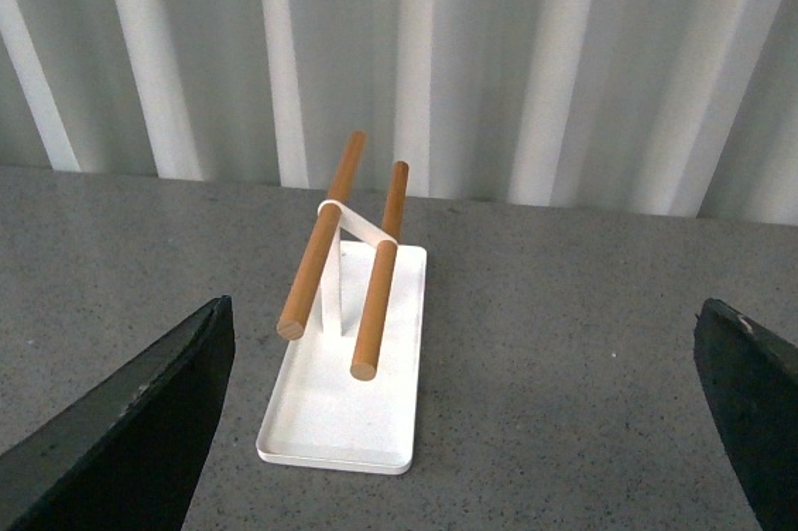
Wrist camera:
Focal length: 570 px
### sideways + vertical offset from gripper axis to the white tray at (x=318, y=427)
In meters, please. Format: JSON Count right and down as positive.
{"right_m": -0.073, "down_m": 0.271}

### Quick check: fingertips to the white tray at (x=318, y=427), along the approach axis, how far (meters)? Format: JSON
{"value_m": 0.191}

